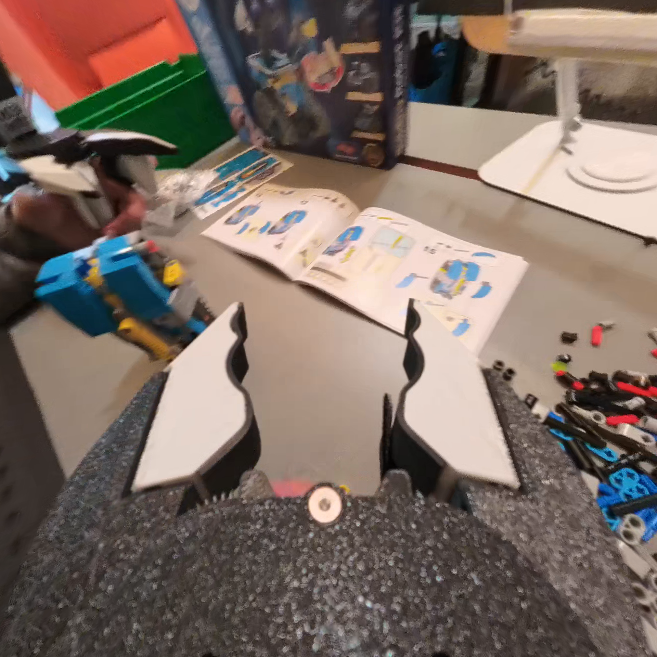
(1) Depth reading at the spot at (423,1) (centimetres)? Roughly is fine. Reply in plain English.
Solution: From the look of it, the spot at (423,1) is 27 centimetres from the camera.
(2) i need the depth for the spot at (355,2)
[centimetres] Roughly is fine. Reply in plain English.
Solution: Looking through the camera, the spot at (355,2) is about 26 centimetres away.
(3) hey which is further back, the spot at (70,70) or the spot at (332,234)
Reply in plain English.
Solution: Out of the spot at (70,70) and the spot at (332,234), the one further from the camera is the spot at (70,70).
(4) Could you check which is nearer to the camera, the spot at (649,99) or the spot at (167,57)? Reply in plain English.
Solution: Of the spot at (649,99) and the spot at (167,57), nearest the camera position is the spot at (167,57).
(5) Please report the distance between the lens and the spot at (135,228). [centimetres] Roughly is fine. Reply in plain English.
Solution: Looking through the camera, the spot at (135,228) is about 33 centimetres away.
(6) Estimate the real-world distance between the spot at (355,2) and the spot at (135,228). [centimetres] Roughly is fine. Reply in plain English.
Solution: The distance of the spot at (355,2) from the spot at (135,228) is about 32 centimetres.
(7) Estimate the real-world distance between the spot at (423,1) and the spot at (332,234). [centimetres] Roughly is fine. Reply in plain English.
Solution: The vector from the spot at (423,1) to the spot at (332,234) has a length of 24 centimetres.
